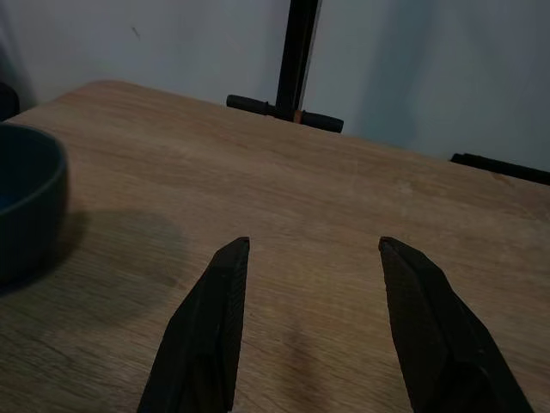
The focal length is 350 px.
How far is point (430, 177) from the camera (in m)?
0.352
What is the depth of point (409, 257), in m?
0.091
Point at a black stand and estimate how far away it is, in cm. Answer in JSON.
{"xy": [296, 61], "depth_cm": 70.9}
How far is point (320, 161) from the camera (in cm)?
34.8
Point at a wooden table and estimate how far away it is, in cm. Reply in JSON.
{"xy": [344, 197], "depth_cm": 30.1}
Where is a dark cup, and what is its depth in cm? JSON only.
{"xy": [25, 206], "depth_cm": 15.4}
